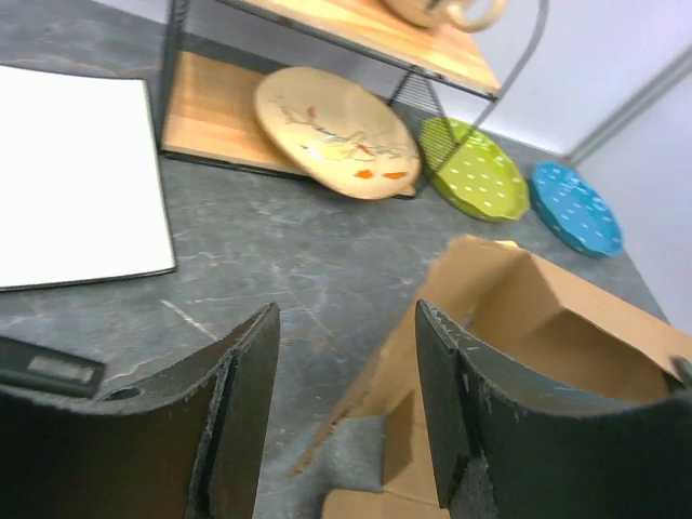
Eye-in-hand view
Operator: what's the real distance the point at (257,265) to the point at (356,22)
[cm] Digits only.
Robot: 22
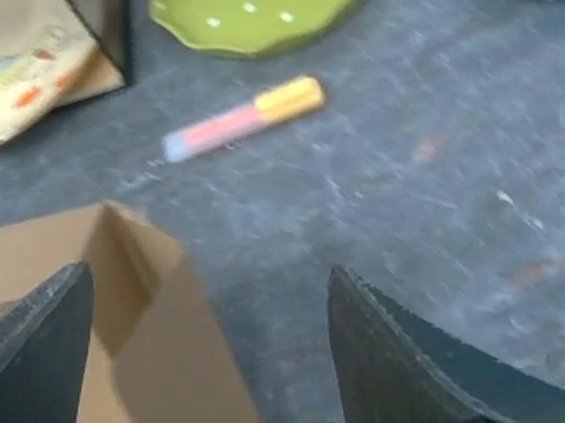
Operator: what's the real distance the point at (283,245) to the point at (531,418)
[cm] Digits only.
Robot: 36
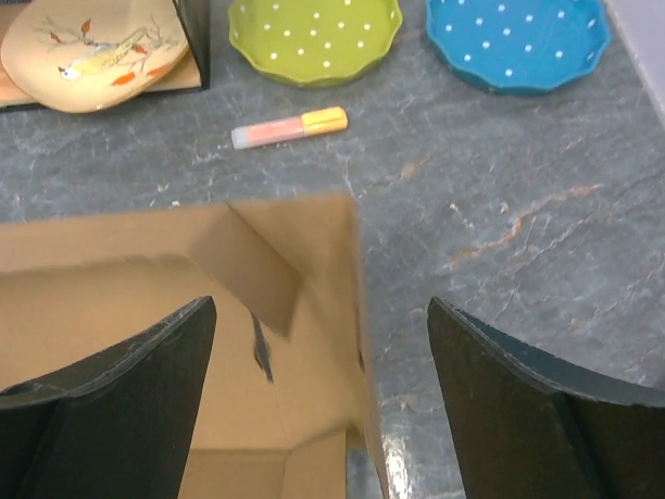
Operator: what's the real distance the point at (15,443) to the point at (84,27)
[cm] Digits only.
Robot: 55
